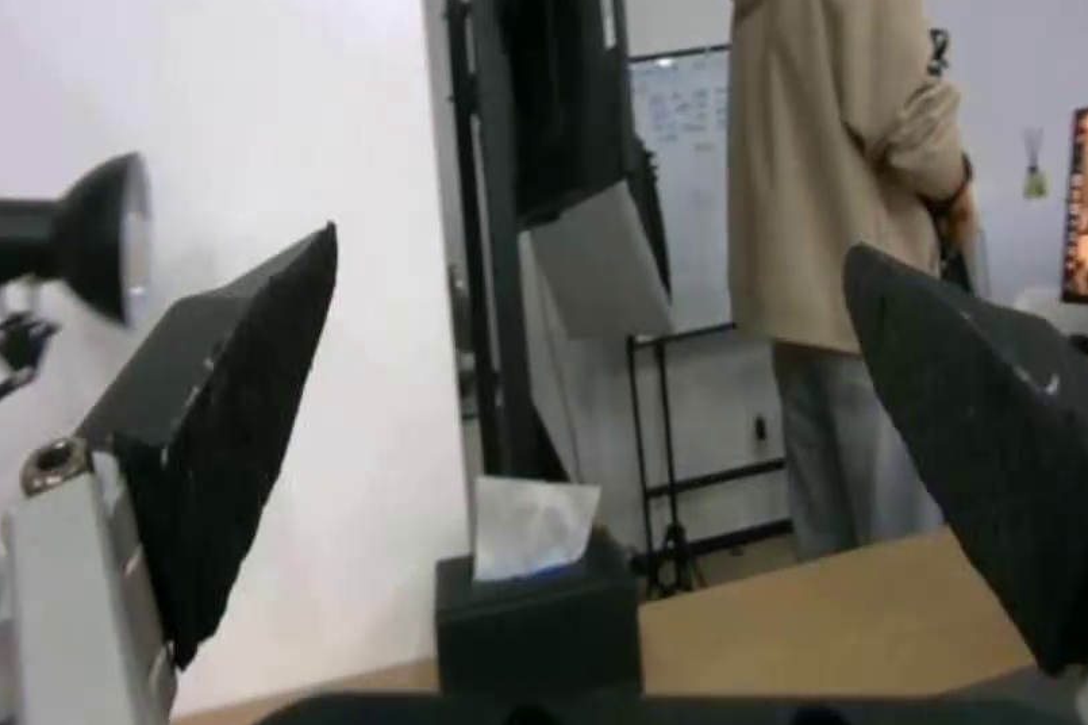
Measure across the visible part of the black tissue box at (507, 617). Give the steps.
Real size: about 19.3 cm
Edge pixels: (435, 621), (635, 610)
Size in the image = sqrt((635 - 435)^2 + (621 - 610)^2) = 200 px
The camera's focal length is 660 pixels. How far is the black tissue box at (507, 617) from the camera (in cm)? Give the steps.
Depth = focal length * real size / size in the image = 660 * 19.3 / 200 = 63.7 cm
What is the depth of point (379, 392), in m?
0.774
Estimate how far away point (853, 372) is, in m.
1.278
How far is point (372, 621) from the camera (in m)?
0.761
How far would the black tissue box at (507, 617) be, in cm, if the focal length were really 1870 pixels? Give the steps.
Depth = focal length * real size / size in the image = 1870 * 19.3 / 200 = 180.5 cm
